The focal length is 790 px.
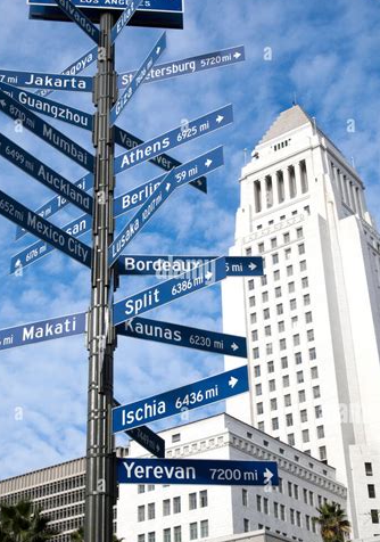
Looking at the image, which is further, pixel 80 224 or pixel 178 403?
pixel 80 224

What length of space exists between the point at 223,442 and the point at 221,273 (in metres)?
69.5

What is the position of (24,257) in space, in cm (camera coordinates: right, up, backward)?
(-216, 17, -1033)

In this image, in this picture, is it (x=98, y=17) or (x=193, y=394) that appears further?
(x=98, y=17)

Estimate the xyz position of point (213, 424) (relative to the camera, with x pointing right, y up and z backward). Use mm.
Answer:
(2326, -15263, -78571)

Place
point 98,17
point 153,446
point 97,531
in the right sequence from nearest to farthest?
point 97,531 → point 153,446 → point 98,17

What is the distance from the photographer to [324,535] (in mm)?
53572

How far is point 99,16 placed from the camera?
35.9 ft

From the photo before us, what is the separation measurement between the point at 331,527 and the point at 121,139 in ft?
159

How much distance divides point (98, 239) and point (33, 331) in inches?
52.0

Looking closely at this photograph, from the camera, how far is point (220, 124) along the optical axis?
10.3 m

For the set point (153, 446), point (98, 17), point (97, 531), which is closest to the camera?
point (97, 531)

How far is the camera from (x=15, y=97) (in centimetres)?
993

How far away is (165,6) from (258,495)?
69.5 m

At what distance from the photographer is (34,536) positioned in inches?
1293

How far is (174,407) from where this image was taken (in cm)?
871

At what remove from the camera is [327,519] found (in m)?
54.6

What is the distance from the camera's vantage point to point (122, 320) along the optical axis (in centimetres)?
887

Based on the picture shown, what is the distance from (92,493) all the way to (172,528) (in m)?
70.4

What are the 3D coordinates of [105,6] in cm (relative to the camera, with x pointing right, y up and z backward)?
(-115, 357, -1081)

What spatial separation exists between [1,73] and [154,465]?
18.5ft

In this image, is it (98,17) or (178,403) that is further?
(98,17)

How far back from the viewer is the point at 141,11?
11.2 meters
